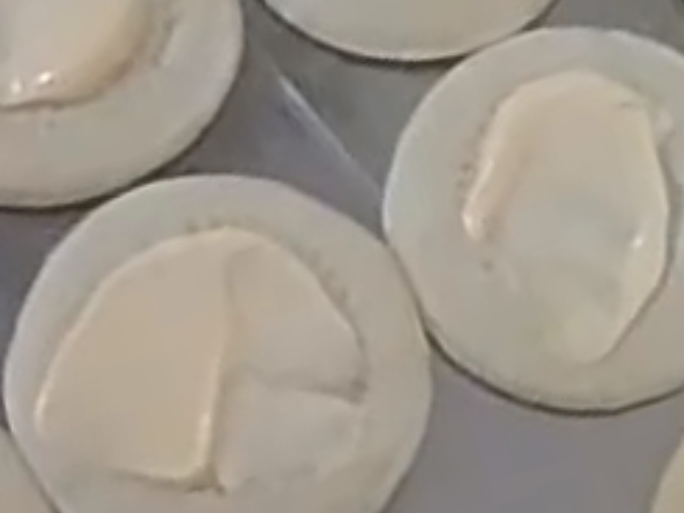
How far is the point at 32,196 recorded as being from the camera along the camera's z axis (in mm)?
671

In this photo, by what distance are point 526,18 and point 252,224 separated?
138mm

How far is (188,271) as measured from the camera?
64.9 cm

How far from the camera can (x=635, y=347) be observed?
653 mm

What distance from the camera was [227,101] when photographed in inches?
27.00

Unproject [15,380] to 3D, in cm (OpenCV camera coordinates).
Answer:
(-11.6, 4.4, 63.5)

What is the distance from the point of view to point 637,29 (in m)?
0.706

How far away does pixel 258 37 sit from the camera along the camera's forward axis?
0.698 m

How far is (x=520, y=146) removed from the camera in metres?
0.663

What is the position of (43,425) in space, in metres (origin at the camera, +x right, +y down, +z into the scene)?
(-0.104, 0.059, 0.626)

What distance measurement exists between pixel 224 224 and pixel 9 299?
0.275ft

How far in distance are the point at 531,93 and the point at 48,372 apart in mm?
207

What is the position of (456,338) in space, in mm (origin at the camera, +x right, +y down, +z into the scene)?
(43, 31, 661)

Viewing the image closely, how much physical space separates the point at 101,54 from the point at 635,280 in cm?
21.9

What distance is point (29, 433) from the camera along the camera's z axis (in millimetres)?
625

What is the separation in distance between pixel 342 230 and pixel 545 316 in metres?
0.083

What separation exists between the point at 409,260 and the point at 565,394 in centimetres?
7.6

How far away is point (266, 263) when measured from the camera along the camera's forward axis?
0.650 m
